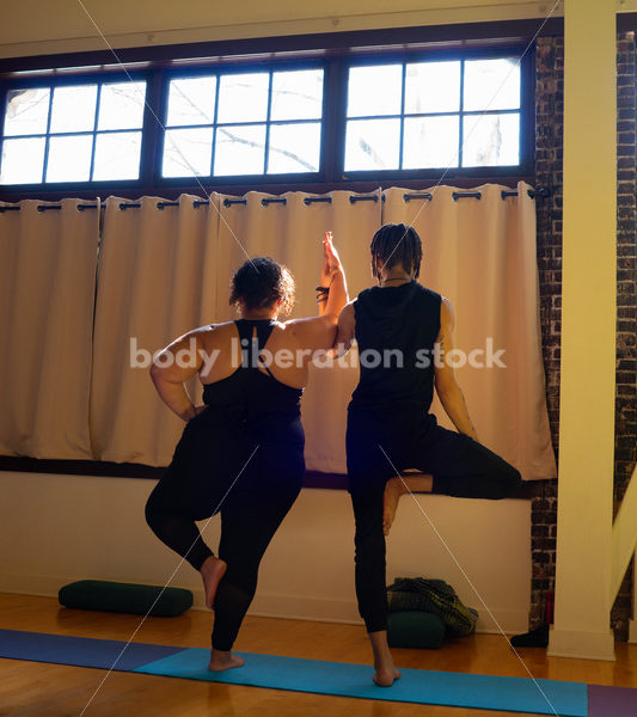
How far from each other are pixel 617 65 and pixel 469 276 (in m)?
1.41

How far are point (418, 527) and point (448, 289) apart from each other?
129 centimetres

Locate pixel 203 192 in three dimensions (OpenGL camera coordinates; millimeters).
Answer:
(-695, 1003, -4715)

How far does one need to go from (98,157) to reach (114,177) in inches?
7.1

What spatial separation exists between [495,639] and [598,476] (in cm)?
98

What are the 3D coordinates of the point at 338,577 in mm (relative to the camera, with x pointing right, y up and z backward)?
(110, -1192, -4230)

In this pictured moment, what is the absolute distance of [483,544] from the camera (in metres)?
4.11

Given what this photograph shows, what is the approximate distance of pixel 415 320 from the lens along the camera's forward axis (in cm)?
280

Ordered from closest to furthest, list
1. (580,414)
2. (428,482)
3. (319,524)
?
(428,482) < (580,414) < (319,524)

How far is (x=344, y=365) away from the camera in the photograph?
4.23 meters

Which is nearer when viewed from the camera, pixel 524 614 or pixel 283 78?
pixel 524 614

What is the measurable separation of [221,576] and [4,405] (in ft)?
8.38

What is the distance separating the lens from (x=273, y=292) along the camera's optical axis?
2961 millimetres

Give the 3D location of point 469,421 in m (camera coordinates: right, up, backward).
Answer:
(0.56, -0.23, -2.88)

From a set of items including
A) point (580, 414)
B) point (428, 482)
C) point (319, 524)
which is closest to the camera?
point (428, 482)

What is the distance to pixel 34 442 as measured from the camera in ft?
15.2

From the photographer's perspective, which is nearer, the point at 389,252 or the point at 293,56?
the point at 389,252

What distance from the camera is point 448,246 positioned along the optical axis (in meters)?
4.19

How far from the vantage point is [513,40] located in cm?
441

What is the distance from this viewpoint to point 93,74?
5.07 m

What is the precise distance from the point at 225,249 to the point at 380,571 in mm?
2342

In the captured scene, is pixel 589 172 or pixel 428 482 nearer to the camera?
pixel 428 482

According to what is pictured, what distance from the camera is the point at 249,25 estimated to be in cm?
471
